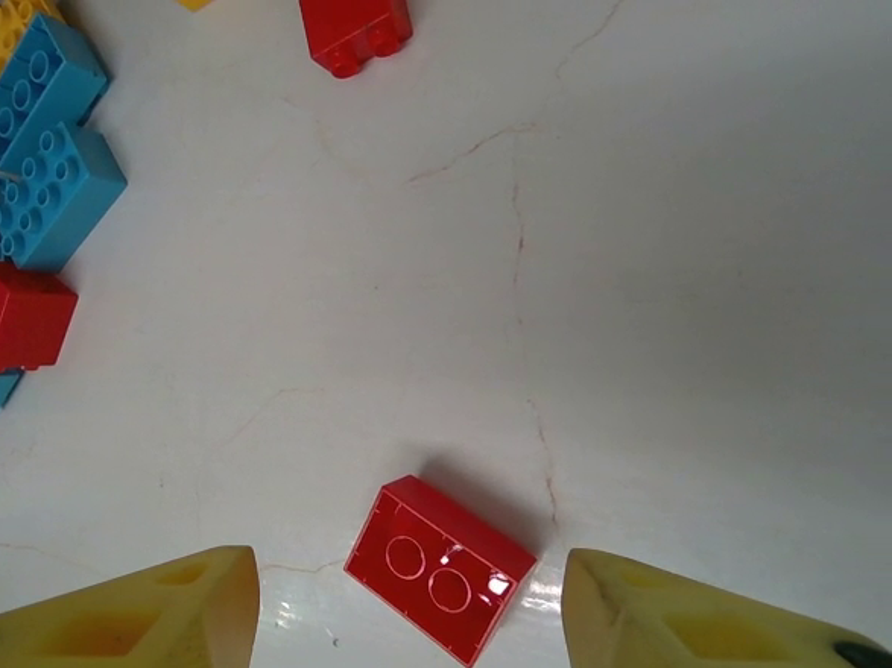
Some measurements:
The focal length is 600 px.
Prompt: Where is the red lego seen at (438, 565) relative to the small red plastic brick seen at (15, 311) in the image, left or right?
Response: right

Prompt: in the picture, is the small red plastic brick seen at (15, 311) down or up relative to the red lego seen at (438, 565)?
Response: up

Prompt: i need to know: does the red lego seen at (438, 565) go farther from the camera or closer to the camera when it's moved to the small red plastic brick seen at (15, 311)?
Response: farther

